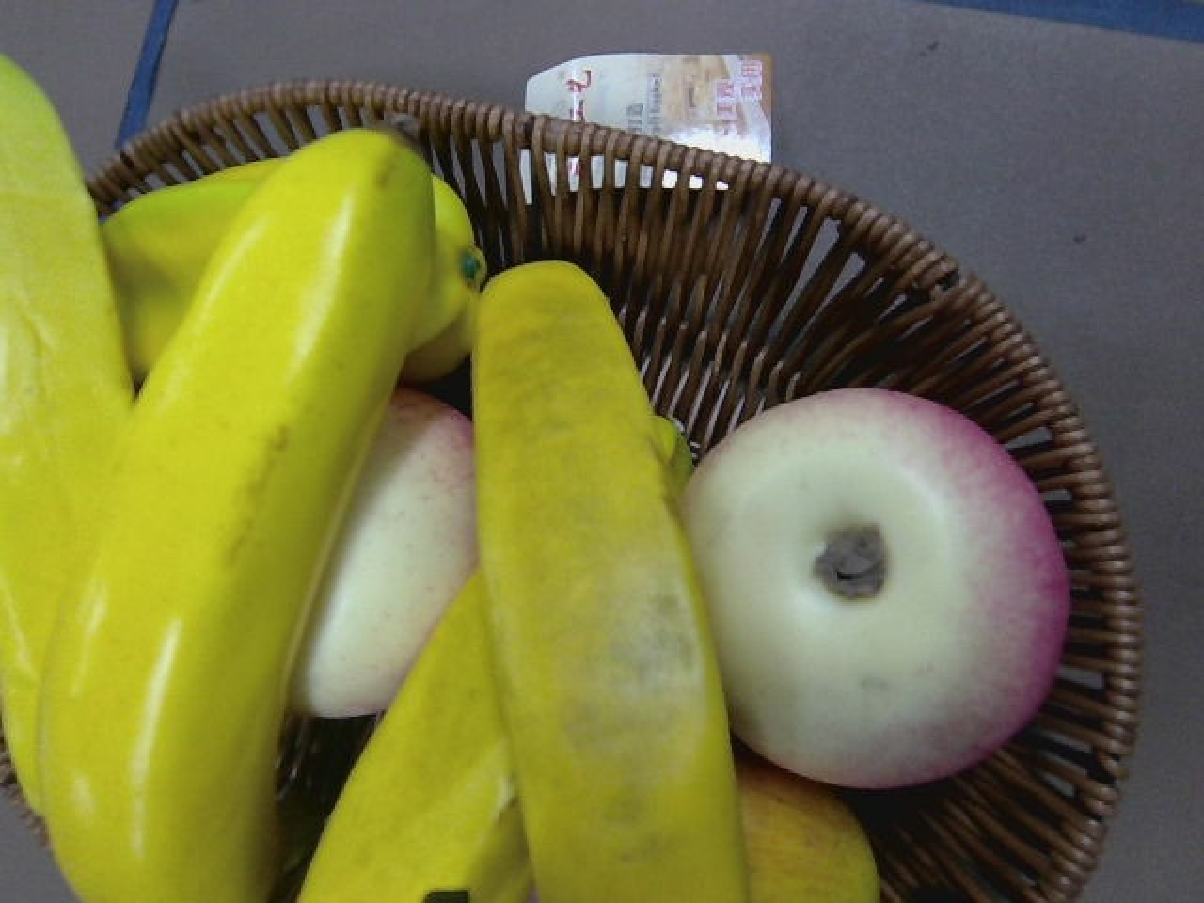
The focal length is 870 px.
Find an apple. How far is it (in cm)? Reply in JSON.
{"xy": [885, 578], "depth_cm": 15.2}
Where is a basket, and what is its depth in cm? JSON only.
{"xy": [762, 286], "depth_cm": 21.9}
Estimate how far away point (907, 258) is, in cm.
19.2
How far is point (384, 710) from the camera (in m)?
0.197
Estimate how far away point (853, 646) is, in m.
0.152
